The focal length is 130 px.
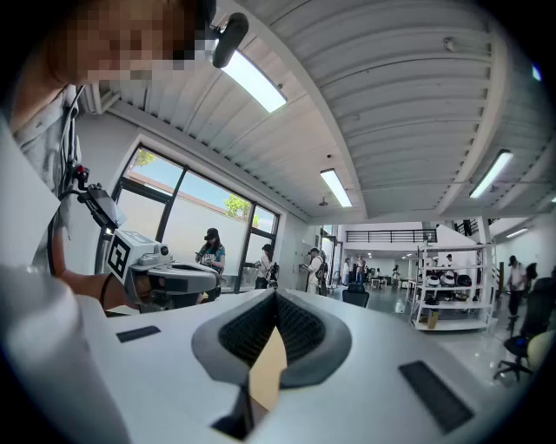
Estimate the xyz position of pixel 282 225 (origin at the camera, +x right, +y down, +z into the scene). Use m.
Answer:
(0.138, 0.030, 3.600)

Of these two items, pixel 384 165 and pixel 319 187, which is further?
pixel 319 187

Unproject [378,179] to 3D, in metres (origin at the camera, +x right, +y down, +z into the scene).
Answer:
(1.785, -0.816, 1.944)

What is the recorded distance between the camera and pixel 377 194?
7.724ft

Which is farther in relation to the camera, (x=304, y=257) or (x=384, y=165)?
(x=304, y=257)

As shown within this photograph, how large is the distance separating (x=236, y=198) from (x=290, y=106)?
2.129m

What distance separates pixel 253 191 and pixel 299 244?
1.691 metres

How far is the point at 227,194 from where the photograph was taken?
8.806 ft

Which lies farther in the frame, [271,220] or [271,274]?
[271,220]

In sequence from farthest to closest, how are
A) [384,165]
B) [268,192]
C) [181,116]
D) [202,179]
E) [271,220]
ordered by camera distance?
[271,220] > [268,192] > [202,179] > [384,165] > [181,116]

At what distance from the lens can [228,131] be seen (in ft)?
5.129

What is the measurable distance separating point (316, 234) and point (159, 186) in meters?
4.512

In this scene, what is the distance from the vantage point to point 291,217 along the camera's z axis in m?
3.756

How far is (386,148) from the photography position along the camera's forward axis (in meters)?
1.329

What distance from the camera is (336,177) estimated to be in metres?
1.657

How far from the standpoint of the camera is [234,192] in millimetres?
2750

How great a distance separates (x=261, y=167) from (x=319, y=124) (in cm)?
129.9

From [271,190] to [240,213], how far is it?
0.900m

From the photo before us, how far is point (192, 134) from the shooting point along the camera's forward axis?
161.6 centimetres

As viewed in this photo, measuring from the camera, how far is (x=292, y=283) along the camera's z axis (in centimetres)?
302.1

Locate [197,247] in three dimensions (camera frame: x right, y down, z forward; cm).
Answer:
(-148.1, 42.1, 221.0)

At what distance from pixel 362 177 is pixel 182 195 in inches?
125.88

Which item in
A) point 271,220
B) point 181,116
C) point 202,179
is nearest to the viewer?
point 181,116
